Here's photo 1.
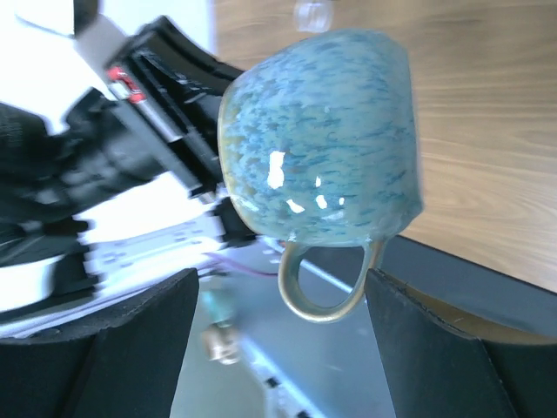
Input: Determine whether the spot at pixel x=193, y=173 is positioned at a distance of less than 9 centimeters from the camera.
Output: No.
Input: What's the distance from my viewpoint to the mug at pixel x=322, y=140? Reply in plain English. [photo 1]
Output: Its depth is about 12.2 centimeters.
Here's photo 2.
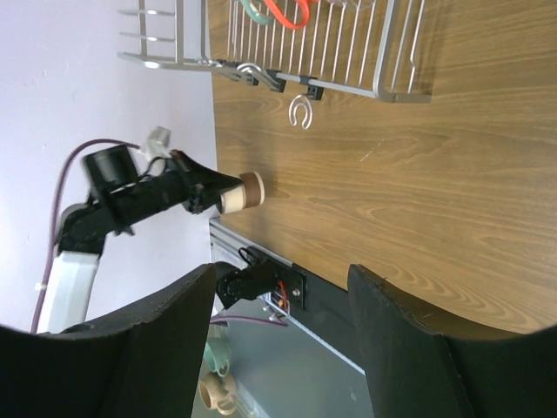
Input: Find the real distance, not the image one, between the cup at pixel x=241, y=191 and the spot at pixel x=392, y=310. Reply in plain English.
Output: Around 56.1 centimeters.
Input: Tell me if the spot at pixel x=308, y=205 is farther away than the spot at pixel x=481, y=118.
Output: Yes.
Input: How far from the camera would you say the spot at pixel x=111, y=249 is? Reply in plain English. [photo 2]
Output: Roughly 80.1 centimeters.
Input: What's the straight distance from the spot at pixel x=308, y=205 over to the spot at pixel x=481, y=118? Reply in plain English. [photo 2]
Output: About 30.9 centimeters, straight-line.
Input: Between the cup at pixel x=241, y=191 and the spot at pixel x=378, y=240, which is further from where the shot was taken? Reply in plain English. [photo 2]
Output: It's the cup at pixel x=241, y=191.
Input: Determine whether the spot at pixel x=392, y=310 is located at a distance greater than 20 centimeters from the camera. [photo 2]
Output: No.
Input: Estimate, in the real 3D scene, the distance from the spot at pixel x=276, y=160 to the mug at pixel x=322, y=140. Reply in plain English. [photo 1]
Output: I'd say 1.9 centimeters.
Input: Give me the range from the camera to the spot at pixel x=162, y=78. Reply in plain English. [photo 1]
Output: That's 18.2 centimeters.
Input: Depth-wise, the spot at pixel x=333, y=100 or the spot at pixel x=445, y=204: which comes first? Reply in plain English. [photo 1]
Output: The spot at pixel x=333, y=100 is nearer the lens.
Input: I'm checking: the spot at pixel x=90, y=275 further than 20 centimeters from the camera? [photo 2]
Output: Yes.
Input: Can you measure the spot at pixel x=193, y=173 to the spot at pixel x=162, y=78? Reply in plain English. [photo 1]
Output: Looks like 5.7 centimeters.
